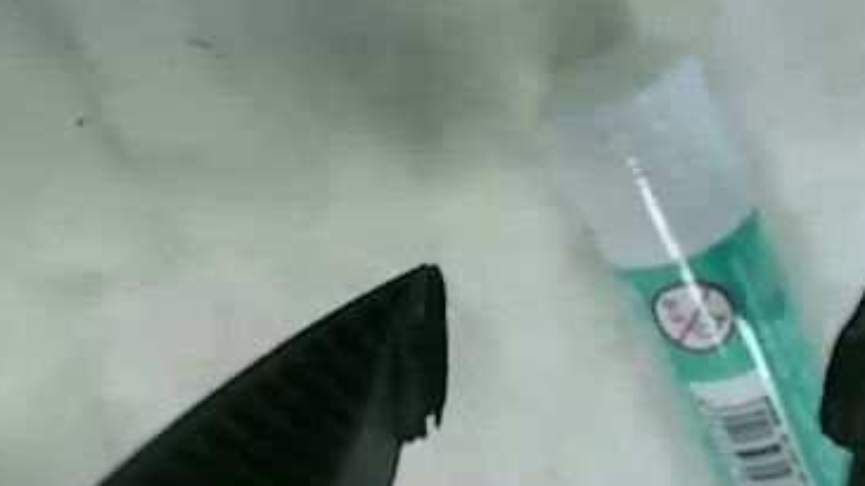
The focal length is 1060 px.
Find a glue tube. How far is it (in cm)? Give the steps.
Location: (641, 143)
Edge pixels: (647, 330), (784, 276)
Size in pixels = √((784 - 647)² + (330 - 276)²) = 147 px
Real size ≈ 2.2 cm
Depth = focal length × real size / size in pixels = 1060 × 2.2 / 147 = 15.9 cm
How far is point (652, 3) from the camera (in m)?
0.147
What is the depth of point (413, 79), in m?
0.148
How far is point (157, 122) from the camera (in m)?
0.145
